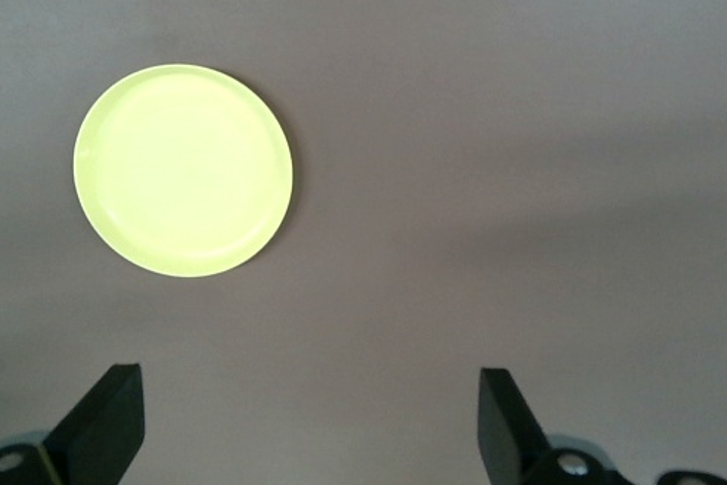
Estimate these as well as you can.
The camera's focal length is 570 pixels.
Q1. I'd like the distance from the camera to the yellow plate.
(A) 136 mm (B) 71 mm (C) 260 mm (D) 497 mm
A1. D

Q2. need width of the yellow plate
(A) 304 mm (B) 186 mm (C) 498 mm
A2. B

